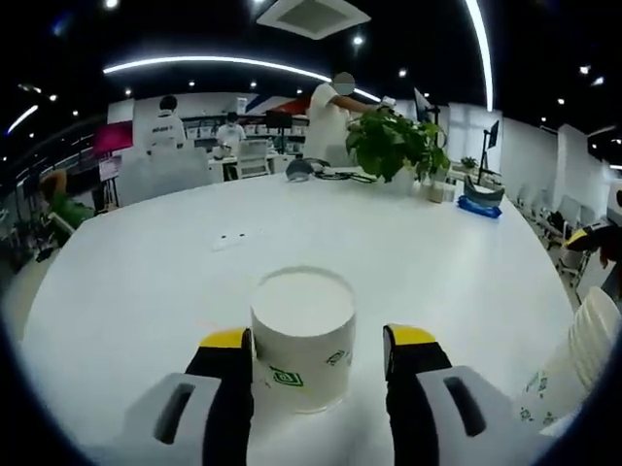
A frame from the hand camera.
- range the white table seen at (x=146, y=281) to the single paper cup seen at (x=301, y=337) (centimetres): 27.0
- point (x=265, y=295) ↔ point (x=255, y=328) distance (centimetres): 1.8
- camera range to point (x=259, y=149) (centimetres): 277.3
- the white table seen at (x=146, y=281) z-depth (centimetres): 21.0
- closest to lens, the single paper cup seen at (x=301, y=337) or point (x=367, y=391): single paper cup seen at (x=301, y=337)
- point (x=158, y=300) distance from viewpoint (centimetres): 18.3
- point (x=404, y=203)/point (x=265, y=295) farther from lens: point (x=404, y=203)
